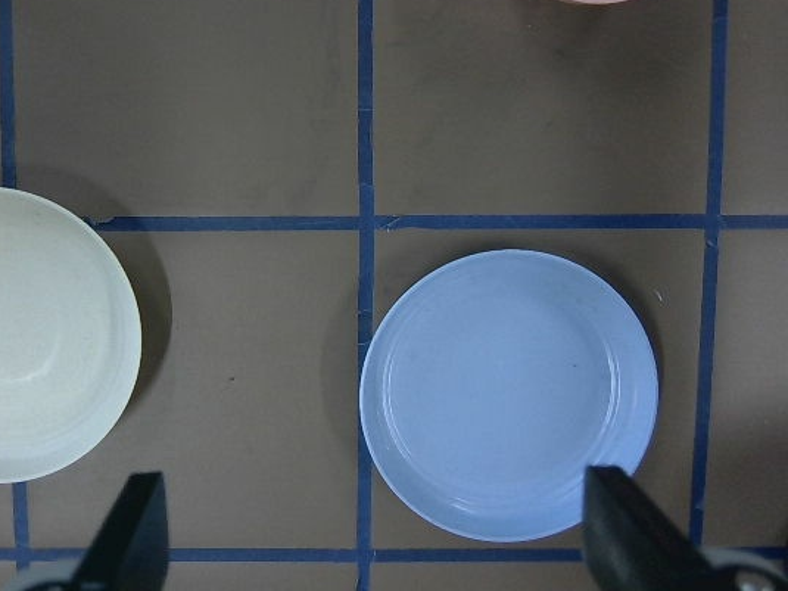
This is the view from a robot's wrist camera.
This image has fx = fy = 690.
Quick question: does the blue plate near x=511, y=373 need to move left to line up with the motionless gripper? Yep
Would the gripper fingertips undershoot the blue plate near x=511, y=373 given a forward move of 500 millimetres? Nope
